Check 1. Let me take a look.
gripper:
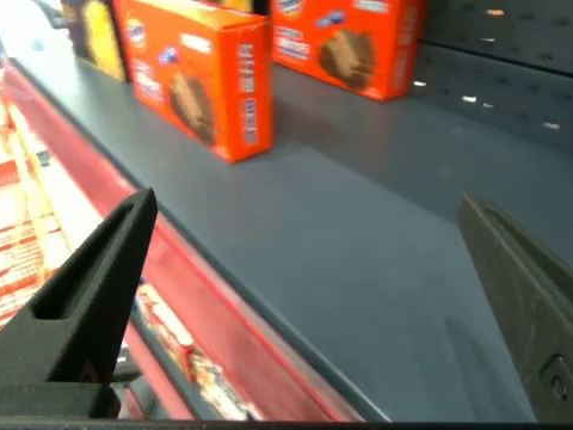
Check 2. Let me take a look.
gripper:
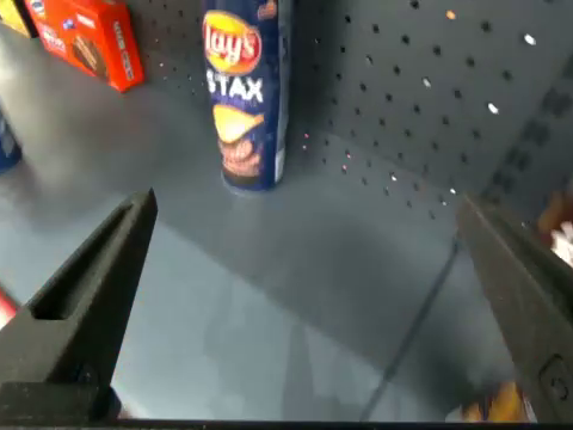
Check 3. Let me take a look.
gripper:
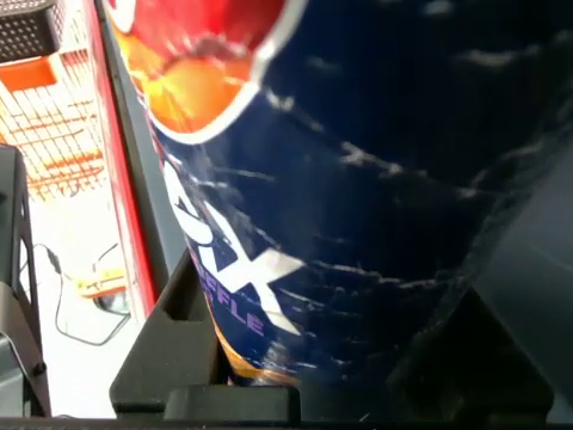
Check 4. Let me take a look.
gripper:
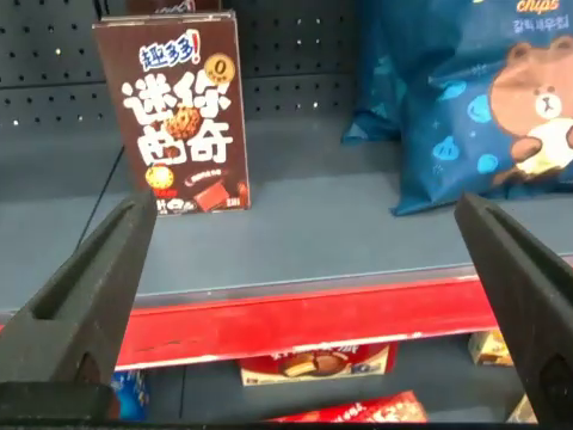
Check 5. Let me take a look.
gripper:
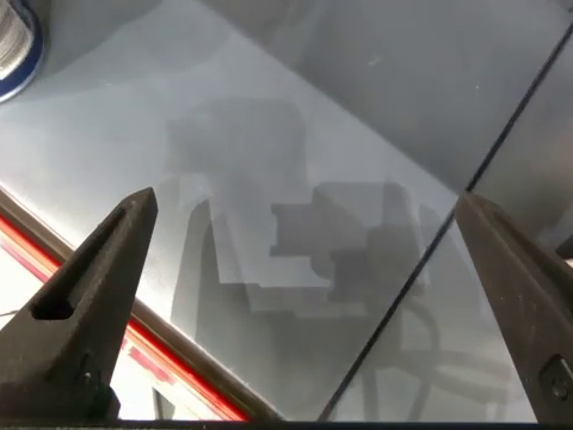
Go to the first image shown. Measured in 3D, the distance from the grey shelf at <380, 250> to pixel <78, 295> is 204 mm.
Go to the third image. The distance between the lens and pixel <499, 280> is 204 mm.
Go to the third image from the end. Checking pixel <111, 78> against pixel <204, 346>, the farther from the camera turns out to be pixel <111, 78>.
